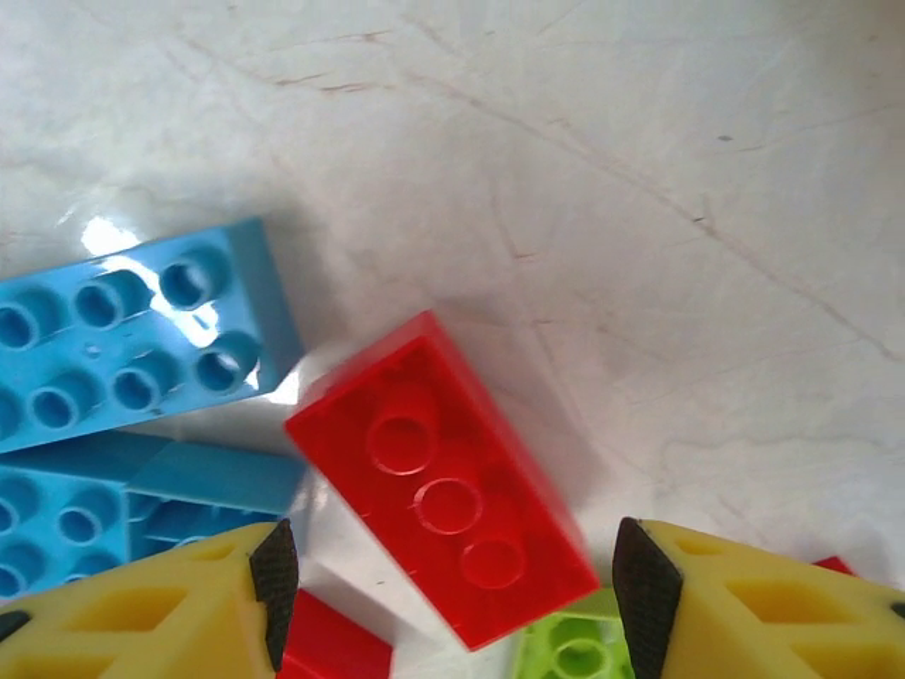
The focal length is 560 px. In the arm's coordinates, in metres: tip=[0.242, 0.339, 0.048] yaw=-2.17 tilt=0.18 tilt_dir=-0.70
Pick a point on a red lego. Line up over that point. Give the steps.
Red lego: pixel (403, 430)
Going straight down, the gripper lands at: (453, 509)
Error right in the image ≈ -0.009 m
Error up in the image ≈ 0.016 m
Image right, in the arm's axes = (cos(yaw), sin(yaw)) = (cos(-2.17), sin(-2.17)) = (-0.564, -0.826)
Image up, in the arm's axes = (-sin(yaw), cos(yaw)) = (0.826, -0.564)
Move = error right * image right + error up * image up = -0.009 * (-0.564, -0.826) + 0.016 * (0.826, -0.564) = (0.018, -0.002) m
New position = tip + move = (0.242, 0.339) + (0.018, -0.002) = (0.260, 0.337) m
Distance to move = sqrt(0.018^2 + (-0.002)^2) = 0.018 m
Lined up before moving (within 0.02 m)? 0.018 < 0.02, so yes
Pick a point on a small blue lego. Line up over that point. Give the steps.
Small blue lego: pixel (171, 326)
Going straight down, the gripper lands at: (453, 509)
Error right in the image ≈ -0.052 m
Error up in the image ≈ 0.035 m
Image right, in the arm's axes = (cos(yaw), sin(yaw)) = (cos(-2.17), sin(-2.17)) = (-0.564, -0.826)
Image up, in the arm's axes = (-sin(yaw), cos(yaw)) = (0.826, -0.564)
Move = error right * image right + error up * image up = -0.052 * (-0.564, -0.826) + 0.035 * (0.826, -0.564) = (0.058, 0.023) m
New position = tip + move = (0.242, 0.339) + (0.058, 0.023) = (0.300, 0.362) m
Distance to move = sqrt(0.058^2 + 0.023^2) = 0.062 m
Lined up before moving (within 0.02 m)? 0.062 >= 0.02, so no
